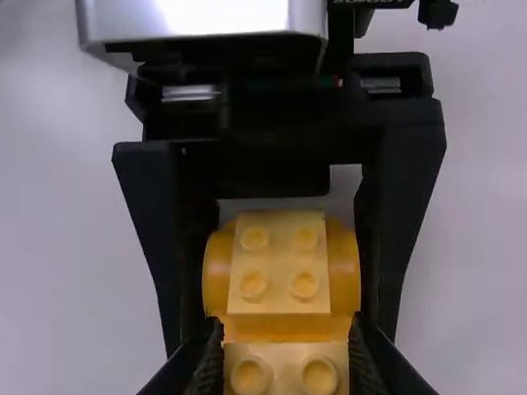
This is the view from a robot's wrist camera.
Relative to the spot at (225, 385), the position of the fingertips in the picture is higher.
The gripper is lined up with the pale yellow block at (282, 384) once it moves 0.1 centimetres left and 0.9 centimetres down.
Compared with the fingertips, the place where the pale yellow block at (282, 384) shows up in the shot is lower.
